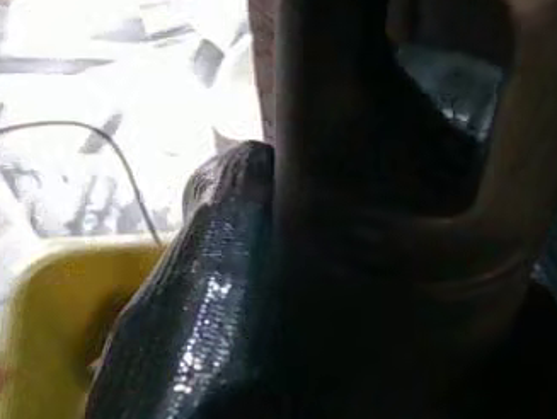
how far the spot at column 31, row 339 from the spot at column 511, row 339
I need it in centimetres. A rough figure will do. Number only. 60
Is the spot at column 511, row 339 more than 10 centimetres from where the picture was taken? Nope.
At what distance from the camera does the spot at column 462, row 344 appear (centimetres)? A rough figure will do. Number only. 6
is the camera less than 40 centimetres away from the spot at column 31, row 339 Nope.
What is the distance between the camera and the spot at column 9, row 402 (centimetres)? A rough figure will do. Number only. 56
